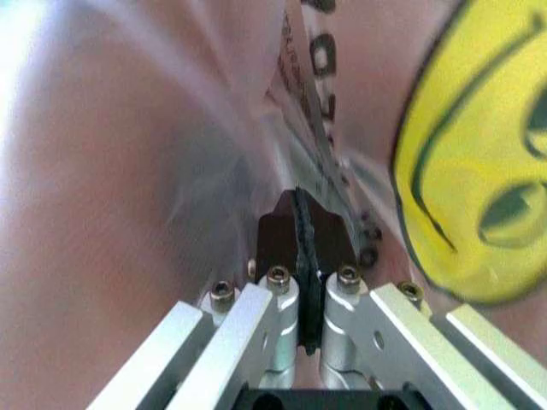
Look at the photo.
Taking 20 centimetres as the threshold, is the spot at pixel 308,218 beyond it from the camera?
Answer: No.
